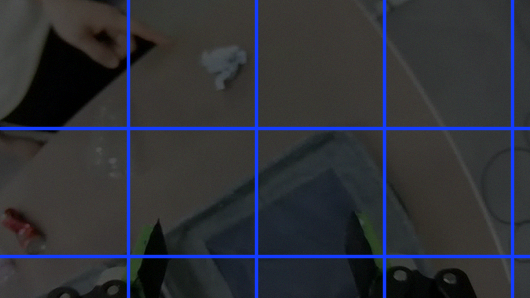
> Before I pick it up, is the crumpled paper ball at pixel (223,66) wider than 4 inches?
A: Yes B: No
B
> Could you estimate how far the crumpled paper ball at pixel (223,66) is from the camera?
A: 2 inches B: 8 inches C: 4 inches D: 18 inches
D
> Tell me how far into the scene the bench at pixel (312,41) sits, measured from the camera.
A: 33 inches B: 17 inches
B
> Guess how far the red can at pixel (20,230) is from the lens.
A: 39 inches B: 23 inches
B
